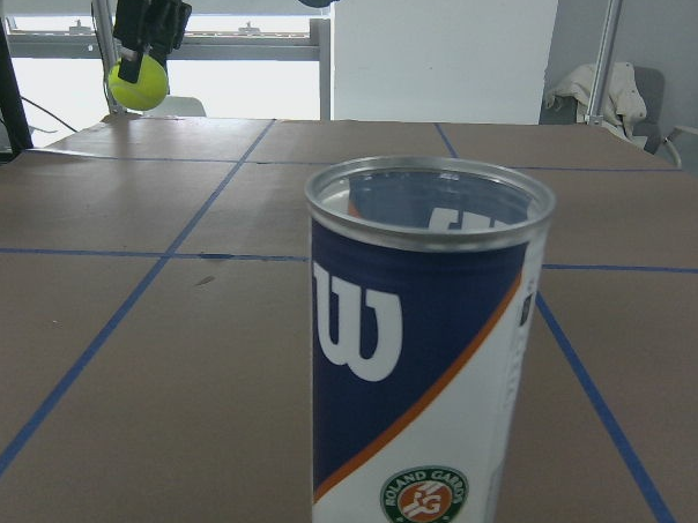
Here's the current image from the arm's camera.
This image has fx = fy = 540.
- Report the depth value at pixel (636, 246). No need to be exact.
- 67cm
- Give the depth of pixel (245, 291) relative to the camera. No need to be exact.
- 54cm
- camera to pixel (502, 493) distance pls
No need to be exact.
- 32cm
